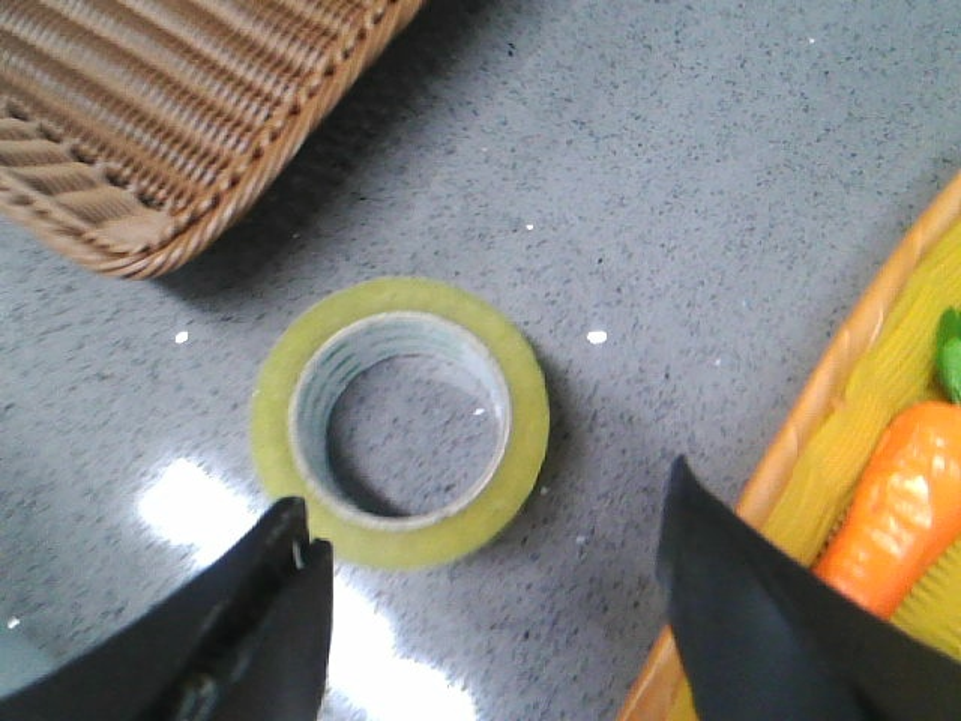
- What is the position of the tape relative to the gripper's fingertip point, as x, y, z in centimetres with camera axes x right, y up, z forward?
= (-4.2, 4.0, 16.9)
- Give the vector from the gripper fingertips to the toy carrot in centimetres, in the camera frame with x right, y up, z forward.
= (14.8, -3.1, 14.7)
